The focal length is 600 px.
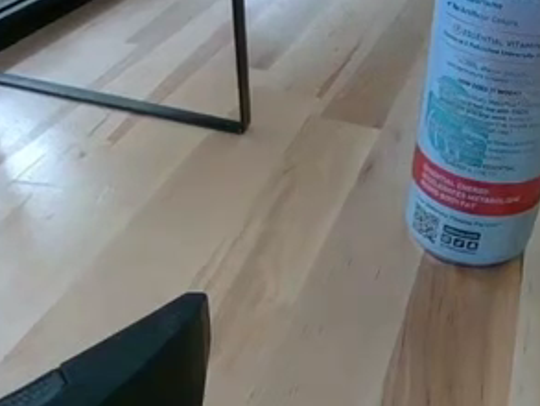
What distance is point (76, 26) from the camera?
0.470 meters

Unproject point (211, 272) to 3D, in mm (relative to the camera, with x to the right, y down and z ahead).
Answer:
(-24, 30, 260)

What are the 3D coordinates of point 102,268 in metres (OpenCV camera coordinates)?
(-0.071, 0.028, 0.264)

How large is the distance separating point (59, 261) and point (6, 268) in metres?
0.022

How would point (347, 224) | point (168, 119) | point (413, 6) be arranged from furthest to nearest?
1. point (413, 6)
2. point (168, 119)
3. point (347, 224)

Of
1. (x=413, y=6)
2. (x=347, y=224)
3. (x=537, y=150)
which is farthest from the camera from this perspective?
(x=413, y=6)

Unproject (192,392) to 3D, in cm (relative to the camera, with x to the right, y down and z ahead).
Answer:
(-1.2, 3.0, 9.6)

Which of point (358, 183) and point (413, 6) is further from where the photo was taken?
point (413, 6)

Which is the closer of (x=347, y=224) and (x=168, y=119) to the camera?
(x=347, y=224)

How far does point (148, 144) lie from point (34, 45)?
0.165 metres

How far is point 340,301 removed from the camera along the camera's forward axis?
9.57 inches

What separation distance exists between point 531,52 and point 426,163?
65 millimetres

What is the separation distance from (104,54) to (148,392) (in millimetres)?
388

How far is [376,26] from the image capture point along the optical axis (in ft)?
1.511

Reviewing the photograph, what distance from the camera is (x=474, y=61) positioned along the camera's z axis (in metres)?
0.200

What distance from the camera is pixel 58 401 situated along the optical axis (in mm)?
69

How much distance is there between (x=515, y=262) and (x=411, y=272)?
0.156 feet

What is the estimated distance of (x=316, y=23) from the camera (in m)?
0.469

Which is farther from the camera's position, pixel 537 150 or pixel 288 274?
pixel 288 274

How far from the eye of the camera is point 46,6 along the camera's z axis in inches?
18.70

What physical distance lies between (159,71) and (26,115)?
0.089 meters

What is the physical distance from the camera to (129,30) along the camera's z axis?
1.519 ft

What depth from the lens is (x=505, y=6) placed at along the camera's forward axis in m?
0.184
